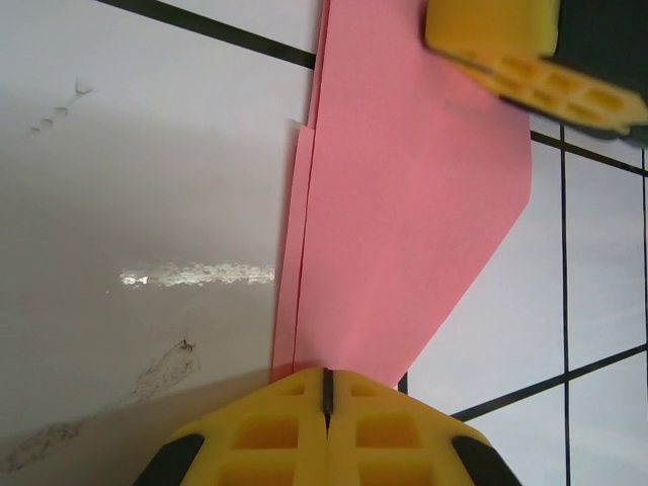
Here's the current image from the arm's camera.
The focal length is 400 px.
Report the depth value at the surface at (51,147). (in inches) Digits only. 2.6
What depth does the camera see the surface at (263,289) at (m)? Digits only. 0.089
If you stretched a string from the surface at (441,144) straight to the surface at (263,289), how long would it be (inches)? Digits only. 2.9
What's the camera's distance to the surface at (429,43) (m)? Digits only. 0.117
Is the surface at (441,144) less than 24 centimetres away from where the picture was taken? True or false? True
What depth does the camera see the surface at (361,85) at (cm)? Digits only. 10.6
